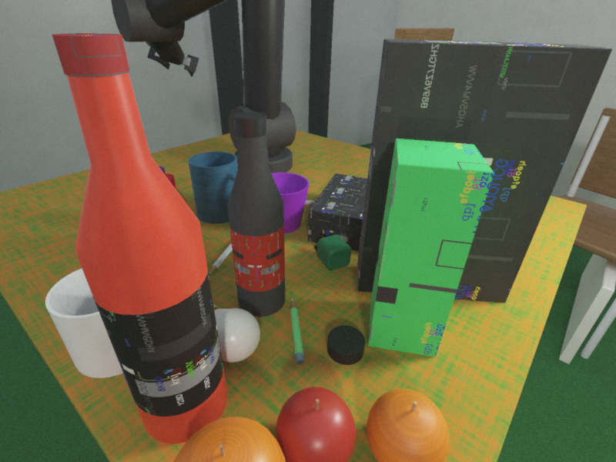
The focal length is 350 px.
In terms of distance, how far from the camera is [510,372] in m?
0.36

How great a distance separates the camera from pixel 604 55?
30.3 cm

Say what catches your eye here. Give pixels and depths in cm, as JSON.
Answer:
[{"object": "cap", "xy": [346, 345], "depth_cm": 36.9}, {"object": "charger", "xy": [333, 252], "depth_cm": 48.5}, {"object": "box", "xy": [493, 114], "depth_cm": 33.6}, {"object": "bottle", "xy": [256, 221], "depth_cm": 35.5}]

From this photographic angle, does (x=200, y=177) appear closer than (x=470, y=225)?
No

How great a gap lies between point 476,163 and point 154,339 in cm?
27.4

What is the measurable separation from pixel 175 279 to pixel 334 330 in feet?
0.71

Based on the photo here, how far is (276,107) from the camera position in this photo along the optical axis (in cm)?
75.0

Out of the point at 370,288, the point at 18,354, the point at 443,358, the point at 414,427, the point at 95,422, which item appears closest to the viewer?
the point at 414,427

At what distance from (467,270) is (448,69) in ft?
0.78

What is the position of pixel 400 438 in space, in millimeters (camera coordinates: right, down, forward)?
(67, 150, 253)

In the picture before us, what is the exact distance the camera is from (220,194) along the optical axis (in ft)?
1.92

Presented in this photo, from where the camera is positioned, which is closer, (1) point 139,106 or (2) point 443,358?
(2) point 443,358

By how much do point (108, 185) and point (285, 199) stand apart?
358mm

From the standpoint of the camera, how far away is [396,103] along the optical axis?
0.34 m

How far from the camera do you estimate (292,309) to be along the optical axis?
1.386 ft

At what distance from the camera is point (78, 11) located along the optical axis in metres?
1.97

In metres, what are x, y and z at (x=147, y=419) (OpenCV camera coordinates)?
(-0.130, 0.153, 0.284)

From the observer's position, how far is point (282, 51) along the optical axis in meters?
0.70
